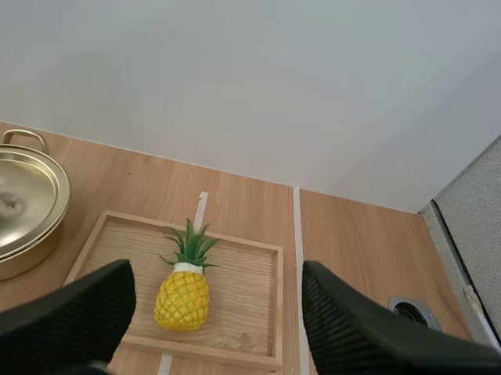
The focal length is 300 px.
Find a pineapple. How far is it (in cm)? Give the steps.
Pixel: (182, 306)
Endpoints: (176, 330), (192, 225)
Size in pixels = sqrt((192 - 176)**2 + (330 - 225)**2) = 106 px
Actual size ~ 12.0 cm
Distance = focal length * actual size / size in pixels = 300 * 12.0 / 106 = 34.0 cm
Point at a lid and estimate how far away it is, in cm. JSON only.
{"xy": [34, 181], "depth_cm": 36.8}
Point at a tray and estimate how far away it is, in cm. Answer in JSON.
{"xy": [240, 333], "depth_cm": 36.9}
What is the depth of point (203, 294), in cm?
33.9
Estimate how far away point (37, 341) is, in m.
0.07
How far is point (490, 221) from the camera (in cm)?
46.3
